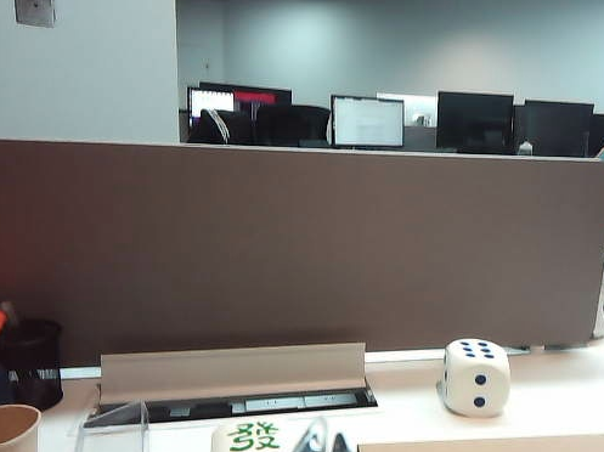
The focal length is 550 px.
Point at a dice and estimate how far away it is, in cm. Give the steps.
Location: (475, 382)
Endpoints: (475, 339), (475, 416)
Span in the image = 416 − 339 = 77 px
Actual span ≈ 10.3 cm
Depth = focal length × actual span / span in the image = 550 × 10.3 / 77 = 73.6 cm
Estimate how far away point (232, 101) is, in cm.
380.9
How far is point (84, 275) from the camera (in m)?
0.748
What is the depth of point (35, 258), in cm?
72.8
